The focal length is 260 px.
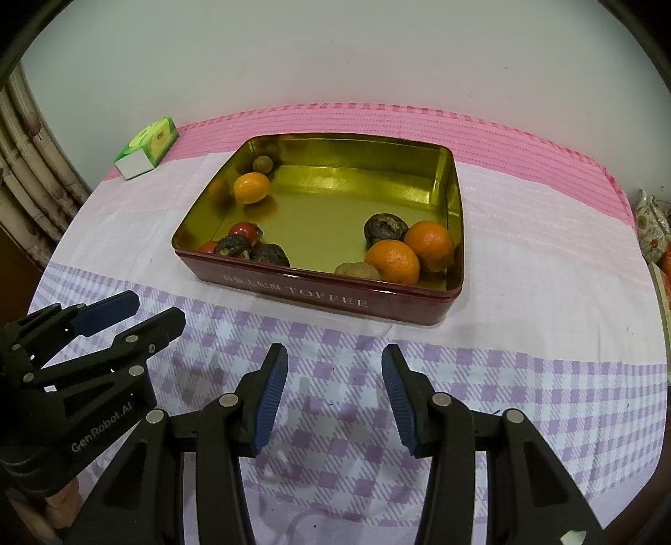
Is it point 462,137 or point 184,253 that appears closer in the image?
point 184,253

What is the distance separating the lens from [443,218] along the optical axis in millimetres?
238

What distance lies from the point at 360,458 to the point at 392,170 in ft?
0.93

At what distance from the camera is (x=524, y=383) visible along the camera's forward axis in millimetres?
149

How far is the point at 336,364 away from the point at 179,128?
652 millimetres

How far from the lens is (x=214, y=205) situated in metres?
0.25

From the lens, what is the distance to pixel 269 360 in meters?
0.10

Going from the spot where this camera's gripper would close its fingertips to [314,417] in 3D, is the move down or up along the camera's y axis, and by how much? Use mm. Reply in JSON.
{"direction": "down", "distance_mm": 56}

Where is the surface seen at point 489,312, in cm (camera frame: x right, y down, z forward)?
(12.9, 2.2, 18.6)

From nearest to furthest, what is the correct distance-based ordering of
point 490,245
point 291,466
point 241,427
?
point 241,427, point 291,466, point 490,245

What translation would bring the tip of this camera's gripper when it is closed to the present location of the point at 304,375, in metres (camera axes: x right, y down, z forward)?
(-0.022, 0.029, 0.051)

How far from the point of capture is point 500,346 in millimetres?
170

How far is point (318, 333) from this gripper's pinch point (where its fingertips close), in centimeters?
6.7

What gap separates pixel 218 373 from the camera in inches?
7.30

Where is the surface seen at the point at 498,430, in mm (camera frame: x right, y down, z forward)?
(54, 47, 62)

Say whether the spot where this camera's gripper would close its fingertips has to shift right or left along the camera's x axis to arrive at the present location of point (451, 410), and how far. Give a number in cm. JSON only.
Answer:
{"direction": "right", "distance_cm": 3.6}

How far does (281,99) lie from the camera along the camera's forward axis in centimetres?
39.9

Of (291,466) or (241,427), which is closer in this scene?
(241,427)

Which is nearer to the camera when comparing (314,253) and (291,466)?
(291,466)

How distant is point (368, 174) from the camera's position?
0.28 meters

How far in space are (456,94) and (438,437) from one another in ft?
1.58

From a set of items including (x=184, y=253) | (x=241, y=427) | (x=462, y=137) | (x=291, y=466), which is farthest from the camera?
(x=462, y=137)

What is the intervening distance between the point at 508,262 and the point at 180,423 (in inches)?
10.50

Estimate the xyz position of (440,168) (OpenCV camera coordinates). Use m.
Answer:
(0.115, -0.126, 0.242)

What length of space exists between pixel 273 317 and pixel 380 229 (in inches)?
4.44

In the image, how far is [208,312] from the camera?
21.4 centimetres

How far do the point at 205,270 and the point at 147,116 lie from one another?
2.006 feet
